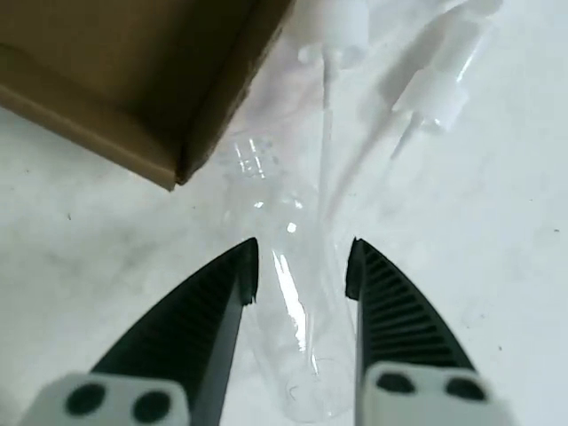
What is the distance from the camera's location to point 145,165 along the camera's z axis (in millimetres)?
110

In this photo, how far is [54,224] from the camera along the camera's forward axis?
15.7 centimetres

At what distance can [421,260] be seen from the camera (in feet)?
0.60

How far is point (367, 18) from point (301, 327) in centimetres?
13.8

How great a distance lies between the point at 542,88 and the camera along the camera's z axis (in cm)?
17.5

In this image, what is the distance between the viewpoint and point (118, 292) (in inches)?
6.65

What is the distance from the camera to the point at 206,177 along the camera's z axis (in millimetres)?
164

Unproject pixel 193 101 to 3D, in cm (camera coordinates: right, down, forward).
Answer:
(-3.8, -4.3, 15.4)

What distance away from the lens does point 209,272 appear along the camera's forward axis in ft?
0.39

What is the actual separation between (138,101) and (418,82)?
112 millimetres

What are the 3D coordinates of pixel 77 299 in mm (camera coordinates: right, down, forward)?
(-89, 36, 167)

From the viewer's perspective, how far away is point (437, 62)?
16.7 cm

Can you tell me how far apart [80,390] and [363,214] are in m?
0.13

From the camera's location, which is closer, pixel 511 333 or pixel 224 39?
pixel 224 39

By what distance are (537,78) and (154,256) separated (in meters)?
0.18

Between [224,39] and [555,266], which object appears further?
[555,266]

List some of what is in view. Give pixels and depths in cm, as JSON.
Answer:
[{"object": "cardboard box", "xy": [107, 81], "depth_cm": 14.8}]
